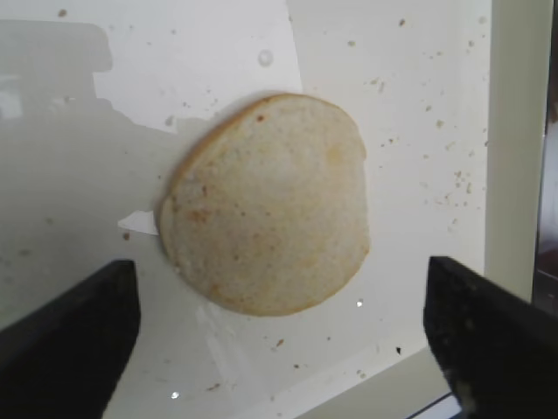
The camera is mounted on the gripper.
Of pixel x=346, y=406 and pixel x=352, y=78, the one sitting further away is pixel x=346, y=406.
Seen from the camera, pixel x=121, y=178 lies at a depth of 146mm.
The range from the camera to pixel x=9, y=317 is 145mm.
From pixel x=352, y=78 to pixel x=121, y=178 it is 98mm.
